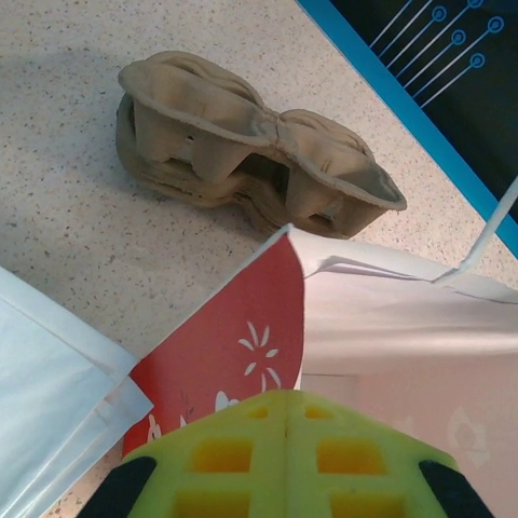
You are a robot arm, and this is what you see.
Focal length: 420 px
How far left or right of the fingertips is the brown pulp tray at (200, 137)?

0.055 metres to the left.

Suppose you drive the end effector forward by 0.084 metres. Would you still come up short of the brown pulp tray?

Yes.

